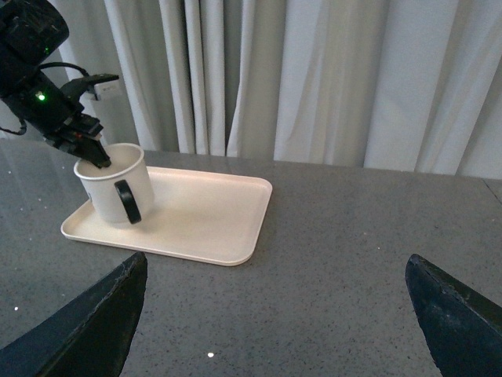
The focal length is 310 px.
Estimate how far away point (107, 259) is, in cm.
43.7
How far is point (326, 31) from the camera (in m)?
0.50
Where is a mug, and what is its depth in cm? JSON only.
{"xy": [119, 190], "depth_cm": 41.6}
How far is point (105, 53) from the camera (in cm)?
66.6
